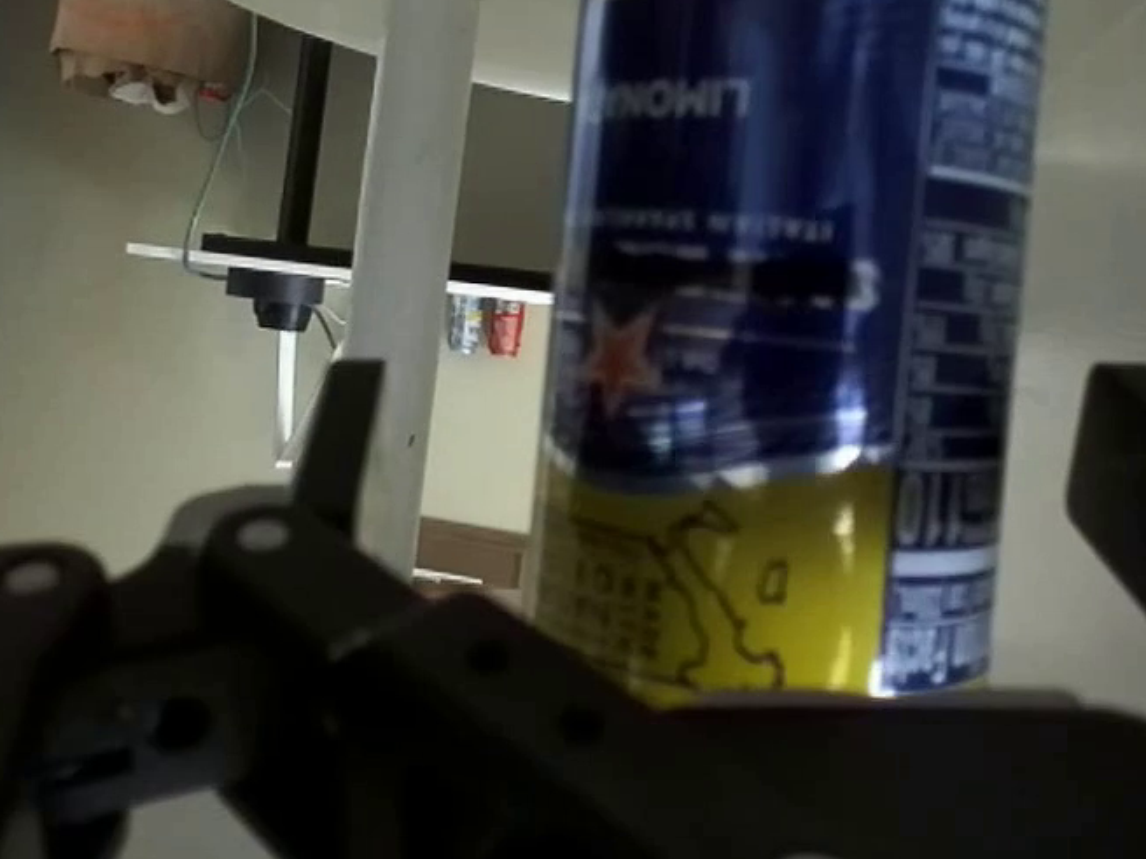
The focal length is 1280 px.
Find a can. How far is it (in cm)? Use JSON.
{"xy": [784, 193], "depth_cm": 13.6}
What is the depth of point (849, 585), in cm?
13.5
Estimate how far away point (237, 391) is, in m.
2.59
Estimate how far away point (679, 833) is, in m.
0.07
